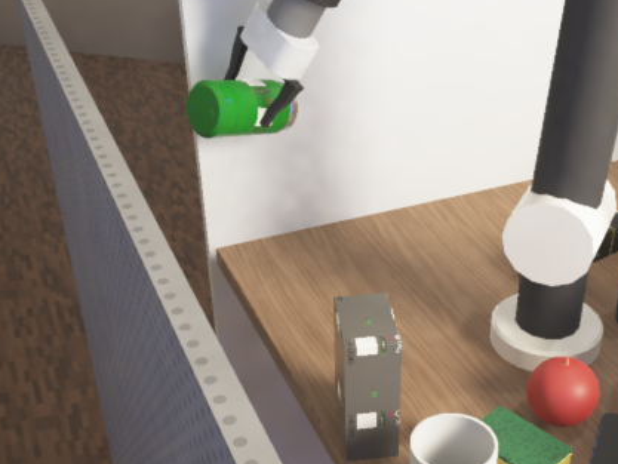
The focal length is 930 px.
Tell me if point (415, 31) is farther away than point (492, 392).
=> Yes
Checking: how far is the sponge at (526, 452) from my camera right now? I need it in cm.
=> I'd say 97.4 centimeters.
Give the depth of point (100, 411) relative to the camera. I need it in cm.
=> It's 214.0 centimeters away.
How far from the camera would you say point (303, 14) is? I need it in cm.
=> Approximately 113.4 centimeters.
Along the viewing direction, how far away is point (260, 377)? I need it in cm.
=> The depth is 157.3 centimeters.
